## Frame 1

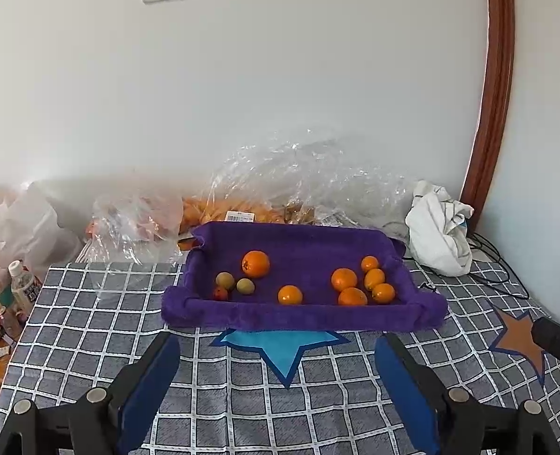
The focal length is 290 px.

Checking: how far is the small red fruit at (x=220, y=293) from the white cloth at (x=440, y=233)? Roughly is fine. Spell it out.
Three hundred ninety-nine millimetres.
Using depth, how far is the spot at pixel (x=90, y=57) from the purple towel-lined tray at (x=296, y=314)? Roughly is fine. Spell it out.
Six hundred forty-nine millimetres.
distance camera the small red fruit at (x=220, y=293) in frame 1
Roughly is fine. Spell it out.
Three hundred eighty-three millimetres.
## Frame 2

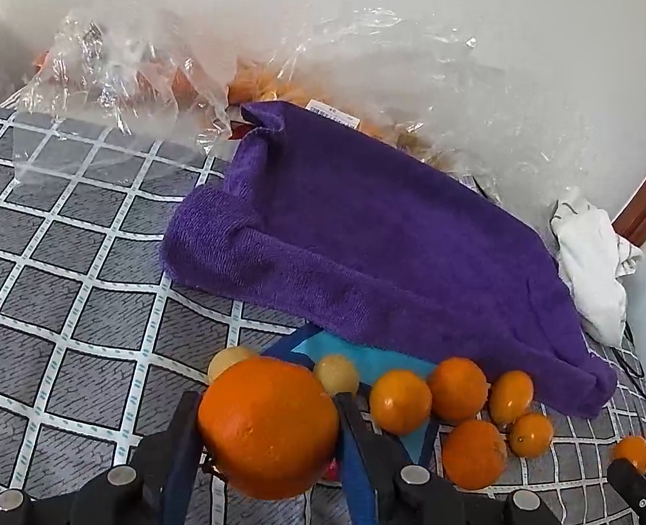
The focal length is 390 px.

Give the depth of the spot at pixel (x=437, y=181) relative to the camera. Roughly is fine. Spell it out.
Three hundred eighty-one millimetres.
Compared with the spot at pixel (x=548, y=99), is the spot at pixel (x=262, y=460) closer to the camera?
Yes.
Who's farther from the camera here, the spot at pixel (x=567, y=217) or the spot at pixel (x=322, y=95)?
The spot at pixel (x=567, y=217).
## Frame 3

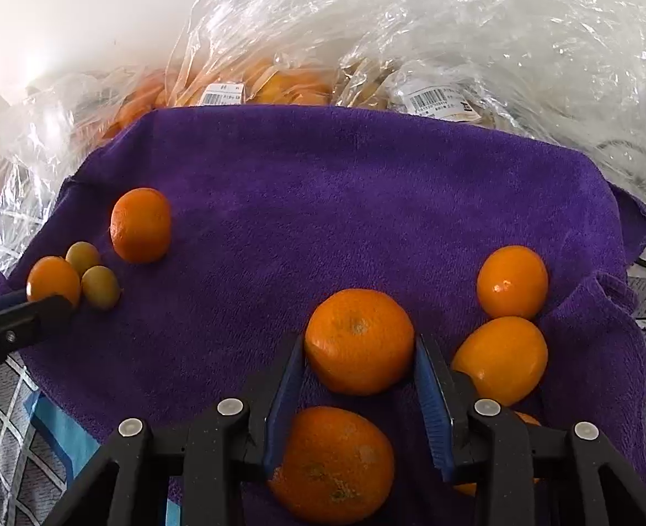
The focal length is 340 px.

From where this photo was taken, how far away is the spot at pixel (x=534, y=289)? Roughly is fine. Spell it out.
One hundred thirteen millimetres.
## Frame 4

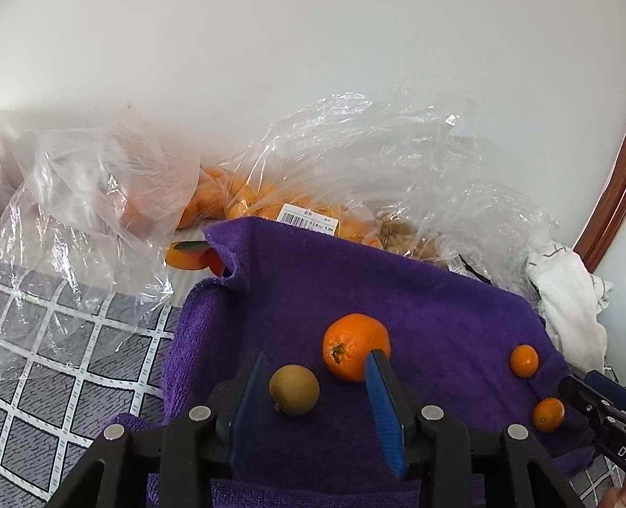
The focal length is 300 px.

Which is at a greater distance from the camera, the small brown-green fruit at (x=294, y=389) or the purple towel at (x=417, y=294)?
The purple towel.
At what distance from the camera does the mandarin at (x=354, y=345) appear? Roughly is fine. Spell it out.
One hundred sixty-one millimetres.
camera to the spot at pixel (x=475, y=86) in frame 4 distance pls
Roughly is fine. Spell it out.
Three hundred nine millimetres.
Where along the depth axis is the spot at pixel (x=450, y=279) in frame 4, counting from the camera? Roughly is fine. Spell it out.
Two hundred seventy-two millimetres.
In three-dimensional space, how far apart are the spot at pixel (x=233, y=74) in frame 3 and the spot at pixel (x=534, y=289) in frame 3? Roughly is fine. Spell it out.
Two hundred eighty-one millimetres.
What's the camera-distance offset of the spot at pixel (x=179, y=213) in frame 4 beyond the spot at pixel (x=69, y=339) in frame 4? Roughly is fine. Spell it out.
Seventy-two millimetres.
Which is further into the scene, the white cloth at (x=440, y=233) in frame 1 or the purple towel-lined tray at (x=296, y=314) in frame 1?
The white cloth.
